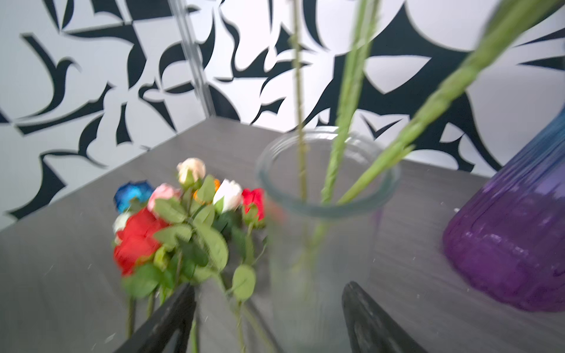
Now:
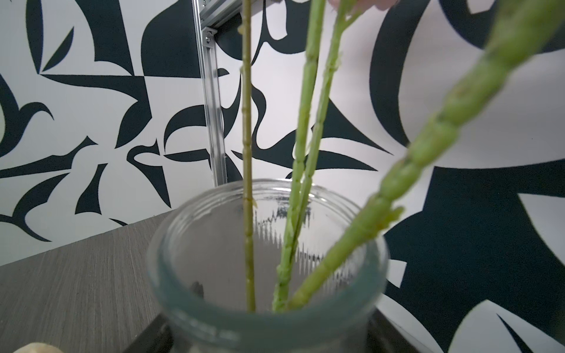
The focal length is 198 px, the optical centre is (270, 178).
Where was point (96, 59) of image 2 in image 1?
[95, 11]
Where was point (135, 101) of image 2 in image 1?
[132, 45]
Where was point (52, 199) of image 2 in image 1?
[99, 135]
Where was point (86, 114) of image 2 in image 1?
[102, 62]
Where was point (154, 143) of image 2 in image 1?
[154, 80]
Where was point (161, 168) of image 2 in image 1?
[163, 101]
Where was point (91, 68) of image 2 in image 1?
[94, 20]
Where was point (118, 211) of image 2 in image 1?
[143, 139]
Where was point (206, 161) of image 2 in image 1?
[193, 91]
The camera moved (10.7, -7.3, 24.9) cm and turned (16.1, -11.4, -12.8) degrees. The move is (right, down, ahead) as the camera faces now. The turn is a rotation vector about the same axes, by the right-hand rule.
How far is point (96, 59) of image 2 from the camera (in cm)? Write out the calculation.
Same point in image 1: (95, 11)
Lens distortion: small, but non-square pixels can throw off triangulation
Depth ~ 38.7 cm
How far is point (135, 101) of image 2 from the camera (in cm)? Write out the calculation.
Same point in image 1: (132, 45)
Lens distortion: small, but non-square pixels can throw off triangulation
Depth ~ 44.0 cm
